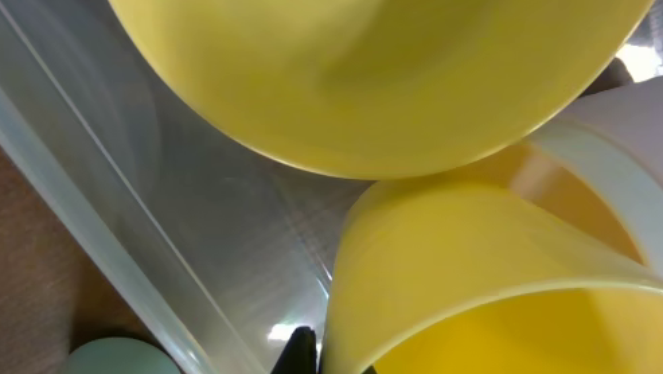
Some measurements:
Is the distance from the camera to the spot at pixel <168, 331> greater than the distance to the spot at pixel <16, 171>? Yes
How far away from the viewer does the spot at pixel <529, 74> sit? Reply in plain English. The z-distance from the camera to the spot at pixel <529, 74> is 10.7 centimetres.
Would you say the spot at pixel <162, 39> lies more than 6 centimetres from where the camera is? Yes
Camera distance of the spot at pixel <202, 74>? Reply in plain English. Measured from the camera, the spot at pixel <202, 74> is 10.3 centimetres away.
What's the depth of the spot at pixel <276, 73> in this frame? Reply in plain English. The estimated depth of the spot at pixel <276, 73> from the camera is 12.4 centimetres.
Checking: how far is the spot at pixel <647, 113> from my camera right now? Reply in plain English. The distance from the camera to the spot at pixel <647, 113> is 14.8 centimetres.
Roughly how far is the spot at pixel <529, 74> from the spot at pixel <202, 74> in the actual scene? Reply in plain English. The segment joining the spot at pixel <529, 74> and the spot at pixel <202, 74> has a length of 7.9 centimetres.
